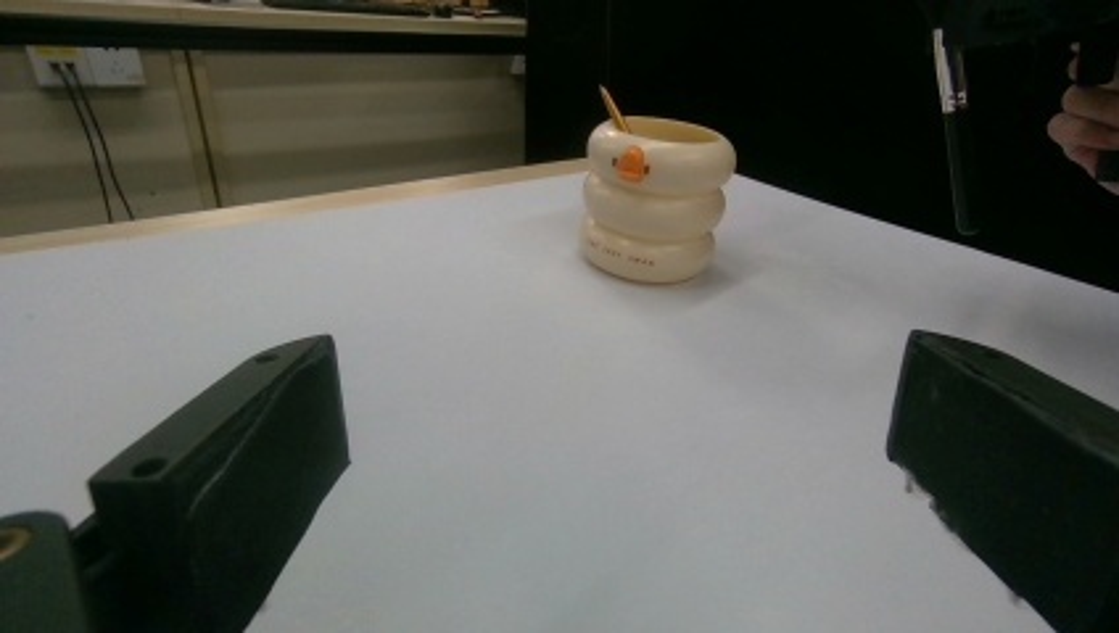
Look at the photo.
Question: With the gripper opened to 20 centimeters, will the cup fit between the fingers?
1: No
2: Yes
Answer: 2

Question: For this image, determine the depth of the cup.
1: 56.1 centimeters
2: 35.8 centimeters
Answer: 2

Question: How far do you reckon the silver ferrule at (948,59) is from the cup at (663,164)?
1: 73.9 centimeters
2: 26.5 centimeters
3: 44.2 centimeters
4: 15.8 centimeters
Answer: 4

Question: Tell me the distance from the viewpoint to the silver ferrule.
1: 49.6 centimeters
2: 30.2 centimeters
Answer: 2

